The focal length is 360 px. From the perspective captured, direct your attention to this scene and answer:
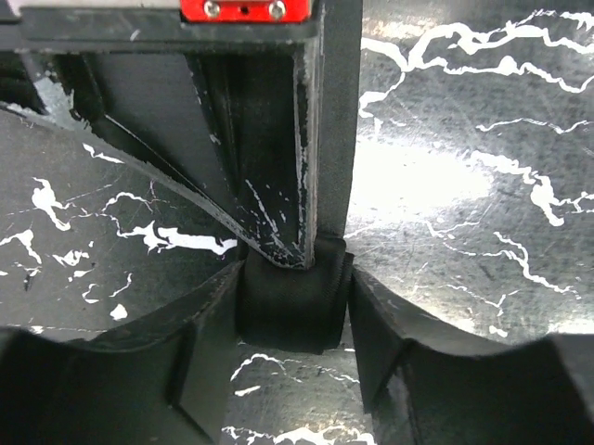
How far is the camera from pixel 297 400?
160mm

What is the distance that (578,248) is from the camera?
15.8cm

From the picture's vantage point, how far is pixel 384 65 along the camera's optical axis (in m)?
0.147

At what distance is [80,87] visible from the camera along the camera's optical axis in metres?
0.084

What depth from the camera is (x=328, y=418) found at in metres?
0.161

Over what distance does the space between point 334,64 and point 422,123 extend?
0.144ft

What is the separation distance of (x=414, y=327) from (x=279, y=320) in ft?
0.201

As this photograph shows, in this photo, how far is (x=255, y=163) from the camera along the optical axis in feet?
0.313

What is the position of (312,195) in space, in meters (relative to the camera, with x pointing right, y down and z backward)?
(0.004, -0.009, -0.103)

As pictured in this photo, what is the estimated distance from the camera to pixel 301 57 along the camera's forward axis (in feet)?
0.204

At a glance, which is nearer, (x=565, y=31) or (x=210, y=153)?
(x=210, y=153)

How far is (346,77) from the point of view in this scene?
0.483ft

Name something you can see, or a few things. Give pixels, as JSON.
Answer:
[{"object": "tie", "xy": [292, 301]}]

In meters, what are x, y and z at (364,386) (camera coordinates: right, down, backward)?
(0.020, 0.048, -0.108)

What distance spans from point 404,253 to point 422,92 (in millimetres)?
68

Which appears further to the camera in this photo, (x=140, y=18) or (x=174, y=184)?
(x=174, y=184)

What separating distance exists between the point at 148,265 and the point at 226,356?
2.28 inches

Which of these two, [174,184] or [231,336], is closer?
[174,184]
